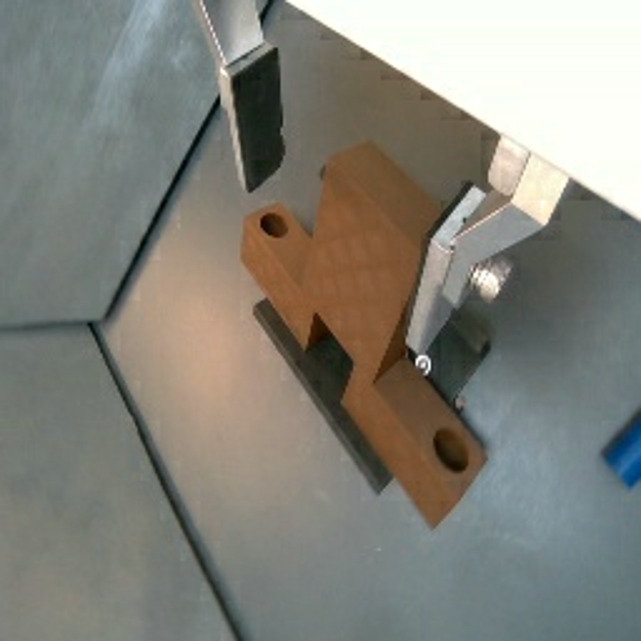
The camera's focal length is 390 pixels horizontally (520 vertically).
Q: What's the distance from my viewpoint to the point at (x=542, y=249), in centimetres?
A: roughly 22.4 cm
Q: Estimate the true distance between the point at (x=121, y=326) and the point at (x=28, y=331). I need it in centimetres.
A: roughly 8.8 cm
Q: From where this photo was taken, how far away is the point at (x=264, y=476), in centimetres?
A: roughly 29.0 cm
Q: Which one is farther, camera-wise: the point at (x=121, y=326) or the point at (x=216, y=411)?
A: the point at (x=121, y=326)
